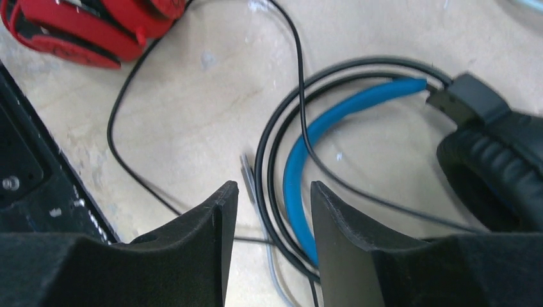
- Robot self-check: advance 0.04 m in gripper direction; still short of the blue-banded headset at x=491, y=151? Reply YES or NO.
- NO
- Figure out the distance from the fingertips to the red-and-black headset at x=95, y=32.
- Approx. 0.176 m
- I'm aiming for the blue-banded headset at x=491, y=151: left or right from here?
- Right
